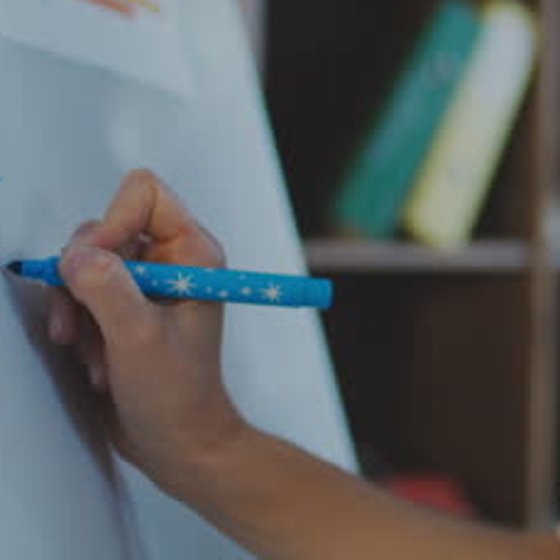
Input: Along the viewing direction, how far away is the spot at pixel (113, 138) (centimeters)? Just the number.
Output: 73.2
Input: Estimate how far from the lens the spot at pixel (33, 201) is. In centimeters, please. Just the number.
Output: 68.2
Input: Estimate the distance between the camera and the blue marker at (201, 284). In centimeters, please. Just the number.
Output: 66.9
